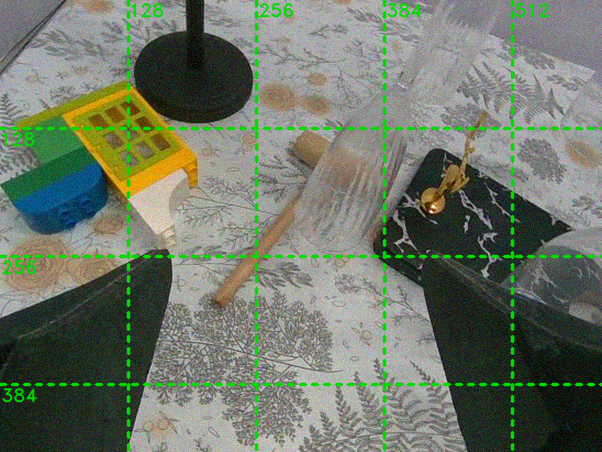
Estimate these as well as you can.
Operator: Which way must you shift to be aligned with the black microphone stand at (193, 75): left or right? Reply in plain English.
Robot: For the black microphone stand at (193, 75), it's left.
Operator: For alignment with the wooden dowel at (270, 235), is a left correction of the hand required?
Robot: yes
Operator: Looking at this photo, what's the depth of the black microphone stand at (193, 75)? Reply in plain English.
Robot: Approximately 16.3 in.
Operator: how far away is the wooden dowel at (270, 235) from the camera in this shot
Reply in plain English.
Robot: Looks like 13.7 in.
